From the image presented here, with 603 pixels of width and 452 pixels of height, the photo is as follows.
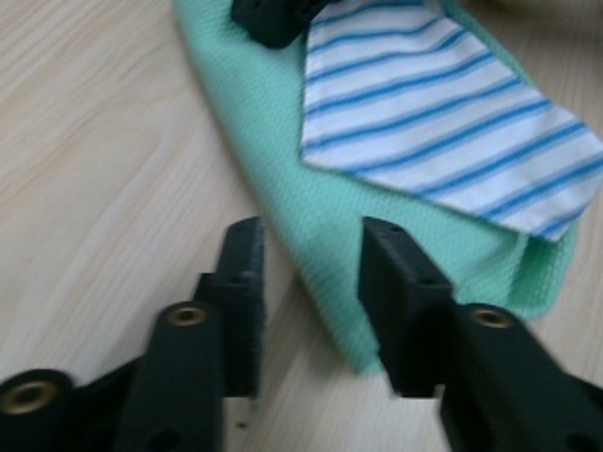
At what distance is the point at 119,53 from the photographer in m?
0.168

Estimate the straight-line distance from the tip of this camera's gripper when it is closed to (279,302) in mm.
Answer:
32

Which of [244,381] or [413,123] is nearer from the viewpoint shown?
[244,381]

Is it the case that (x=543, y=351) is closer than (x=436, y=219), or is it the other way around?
(x=543, y=351)

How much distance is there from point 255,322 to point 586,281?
147mm

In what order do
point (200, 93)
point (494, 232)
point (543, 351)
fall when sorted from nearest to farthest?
point (543, 351) → point (494, 232) → point (200, 93)

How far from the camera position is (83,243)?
0.435ft

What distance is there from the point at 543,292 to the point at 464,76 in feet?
0.307

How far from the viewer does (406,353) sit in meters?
0.078

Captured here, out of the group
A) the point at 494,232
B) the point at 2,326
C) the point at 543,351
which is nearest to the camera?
the point at 543,351

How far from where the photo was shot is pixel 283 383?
5.02 inches

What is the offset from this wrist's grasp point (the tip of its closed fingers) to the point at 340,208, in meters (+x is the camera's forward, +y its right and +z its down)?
(0.020, 0.010, -0.013)

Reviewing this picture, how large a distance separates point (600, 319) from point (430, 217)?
77mm

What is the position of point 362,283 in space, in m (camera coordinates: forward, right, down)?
(0.100, 0.015, 0.014)

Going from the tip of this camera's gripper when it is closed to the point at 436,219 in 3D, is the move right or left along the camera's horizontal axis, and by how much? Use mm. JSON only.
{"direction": "right", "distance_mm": 44}

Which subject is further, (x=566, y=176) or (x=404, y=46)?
(x=404, y=46)

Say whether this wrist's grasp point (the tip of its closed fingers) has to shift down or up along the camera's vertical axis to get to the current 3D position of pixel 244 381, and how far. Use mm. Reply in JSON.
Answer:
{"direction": "down", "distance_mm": 22}

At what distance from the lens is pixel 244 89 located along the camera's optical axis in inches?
6.04

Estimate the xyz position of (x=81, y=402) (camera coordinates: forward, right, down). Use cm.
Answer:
(5.8, -3.3, 2.6)

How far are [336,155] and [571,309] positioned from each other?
105 millimetres

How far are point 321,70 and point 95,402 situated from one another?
141mm

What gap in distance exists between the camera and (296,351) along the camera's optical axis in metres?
0.132

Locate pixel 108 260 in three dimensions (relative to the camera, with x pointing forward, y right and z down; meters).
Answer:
(0.132, -0.064, 0.012)

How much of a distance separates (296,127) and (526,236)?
0.292 ft

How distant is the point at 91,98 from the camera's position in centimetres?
15.6

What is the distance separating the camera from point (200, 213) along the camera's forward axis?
145 millimetres

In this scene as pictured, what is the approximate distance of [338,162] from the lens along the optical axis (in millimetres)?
141
